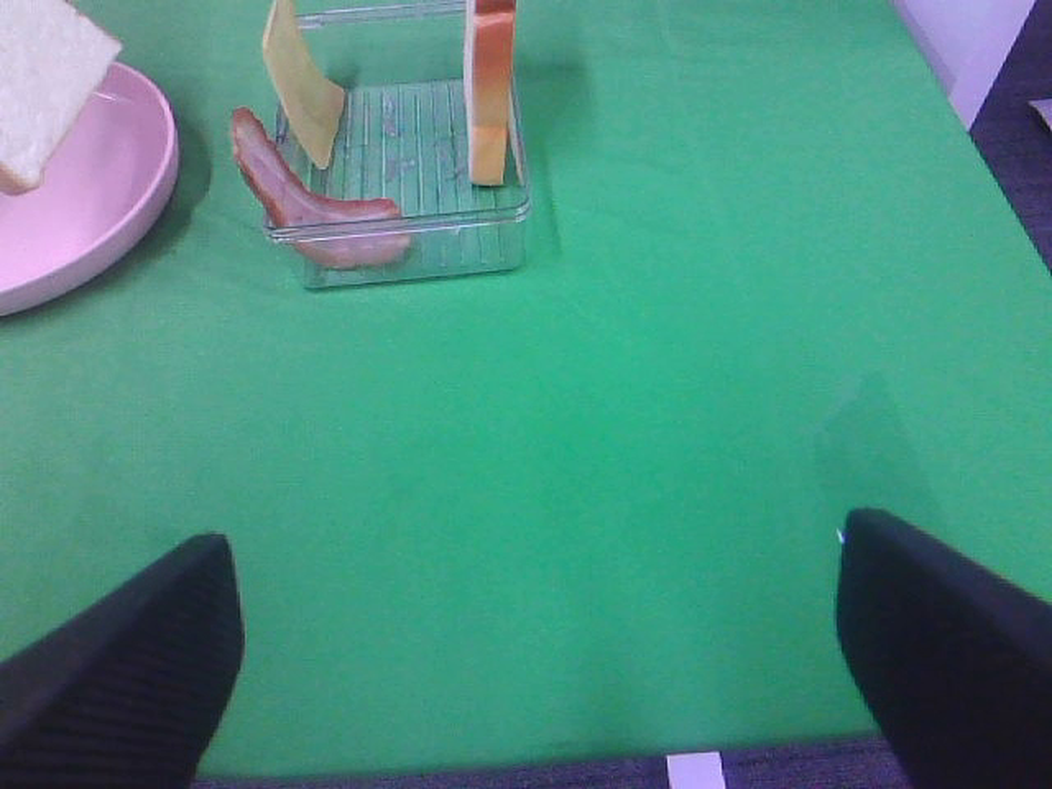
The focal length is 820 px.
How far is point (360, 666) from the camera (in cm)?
32.5
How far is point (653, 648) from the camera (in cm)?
32.5
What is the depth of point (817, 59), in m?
0.542
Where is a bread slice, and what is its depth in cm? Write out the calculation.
Location: (487, 99)
Edge pixels: (466, 91), (510, 93)
Size in pixels = √((510 - 466)² + (93 - 91)²) = 44 px
True size ≈ 2.3 cm
Depth = focal length × true size / size in pixels = 820 × 2.3 / 44 = 42.9 cm
